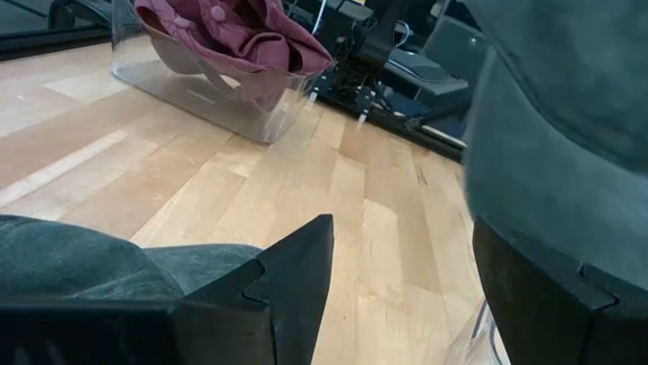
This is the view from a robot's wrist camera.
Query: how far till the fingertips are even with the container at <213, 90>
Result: approximately 37.8 cm
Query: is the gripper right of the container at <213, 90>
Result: yes
